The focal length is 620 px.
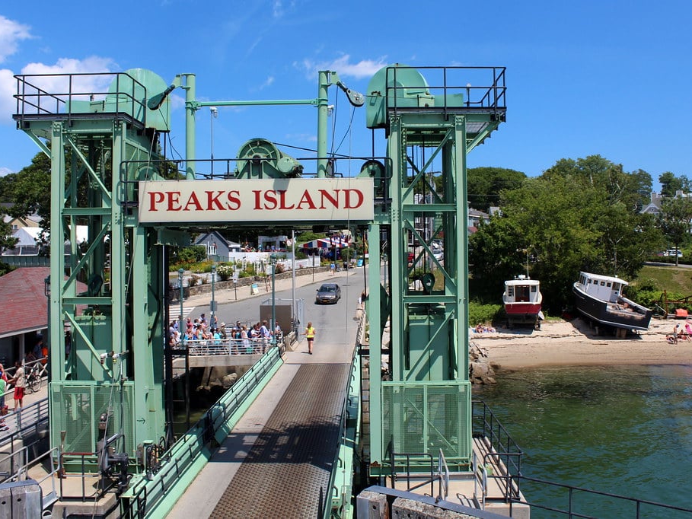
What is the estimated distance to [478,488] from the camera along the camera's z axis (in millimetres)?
12095

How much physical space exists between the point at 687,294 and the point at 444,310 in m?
49.6

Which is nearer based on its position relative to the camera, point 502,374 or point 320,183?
point 320,183

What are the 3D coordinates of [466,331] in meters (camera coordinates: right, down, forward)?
(2.55, 1.52, 13.14)

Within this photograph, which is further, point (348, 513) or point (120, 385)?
point (120, 385)

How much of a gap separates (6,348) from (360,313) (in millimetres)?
21578

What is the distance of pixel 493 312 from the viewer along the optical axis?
2020 inches

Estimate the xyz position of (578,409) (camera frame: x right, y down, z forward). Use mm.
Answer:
(11222, 7205, 29774)

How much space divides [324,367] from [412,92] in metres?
14.4

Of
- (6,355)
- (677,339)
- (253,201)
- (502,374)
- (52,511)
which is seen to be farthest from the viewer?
(677,339)

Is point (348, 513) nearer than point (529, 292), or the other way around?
point (348, 513)

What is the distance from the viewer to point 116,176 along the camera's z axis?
13.8 metres

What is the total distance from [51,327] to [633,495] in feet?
56.4

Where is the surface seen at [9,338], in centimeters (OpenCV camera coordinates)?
(-1238, 290, 2329)

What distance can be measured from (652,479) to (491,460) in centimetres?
1050

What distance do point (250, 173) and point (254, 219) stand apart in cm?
120

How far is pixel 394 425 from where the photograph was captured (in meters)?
13.0

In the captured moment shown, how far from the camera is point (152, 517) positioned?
11.1 meters

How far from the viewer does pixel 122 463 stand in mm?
11836

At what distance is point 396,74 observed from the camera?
14.2m

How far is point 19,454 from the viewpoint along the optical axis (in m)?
13.7

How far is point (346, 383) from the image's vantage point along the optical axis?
2279 cm

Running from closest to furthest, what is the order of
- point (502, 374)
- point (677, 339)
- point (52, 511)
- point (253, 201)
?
point (52, 511), point (253, 201), point (502, 374), point (677, 339)
